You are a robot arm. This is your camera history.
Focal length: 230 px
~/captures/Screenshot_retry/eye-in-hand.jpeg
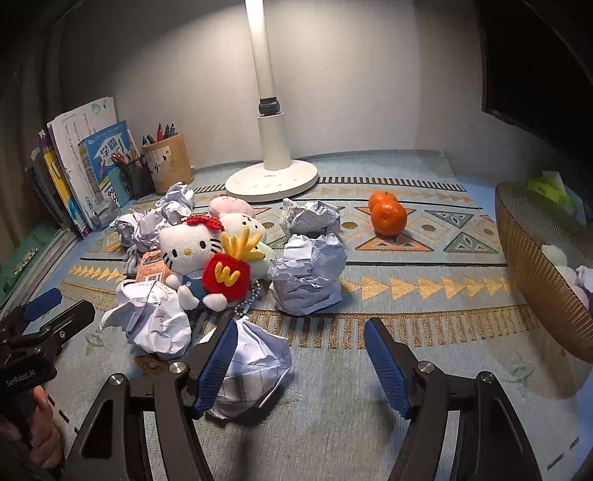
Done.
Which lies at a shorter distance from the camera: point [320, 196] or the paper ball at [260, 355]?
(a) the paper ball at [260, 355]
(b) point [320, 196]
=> a
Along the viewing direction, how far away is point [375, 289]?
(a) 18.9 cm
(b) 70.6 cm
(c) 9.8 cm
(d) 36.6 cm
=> a
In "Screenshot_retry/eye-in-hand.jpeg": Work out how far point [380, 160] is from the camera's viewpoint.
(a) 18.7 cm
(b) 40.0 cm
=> b
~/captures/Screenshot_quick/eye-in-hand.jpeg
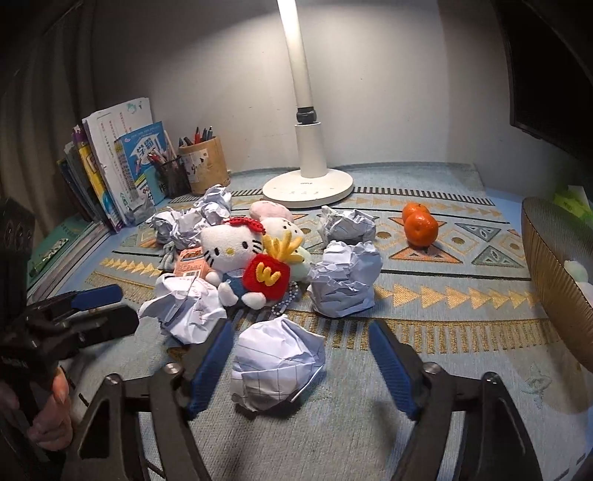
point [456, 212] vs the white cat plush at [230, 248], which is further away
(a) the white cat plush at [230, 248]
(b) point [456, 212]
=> b
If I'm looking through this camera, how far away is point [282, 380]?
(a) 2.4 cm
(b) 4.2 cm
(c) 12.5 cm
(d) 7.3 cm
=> c
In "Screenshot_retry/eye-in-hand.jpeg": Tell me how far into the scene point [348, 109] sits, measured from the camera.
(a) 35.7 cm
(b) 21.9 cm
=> a
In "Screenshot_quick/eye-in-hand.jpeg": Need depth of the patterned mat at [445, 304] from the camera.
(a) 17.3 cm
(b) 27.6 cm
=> a
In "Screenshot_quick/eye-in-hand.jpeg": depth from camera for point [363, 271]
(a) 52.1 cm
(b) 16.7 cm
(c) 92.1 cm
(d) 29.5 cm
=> b
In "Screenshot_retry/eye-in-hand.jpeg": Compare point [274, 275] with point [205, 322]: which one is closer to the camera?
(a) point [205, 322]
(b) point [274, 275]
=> b
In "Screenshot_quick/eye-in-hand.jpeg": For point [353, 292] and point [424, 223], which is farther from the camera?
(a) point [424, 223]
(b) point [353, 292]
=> a
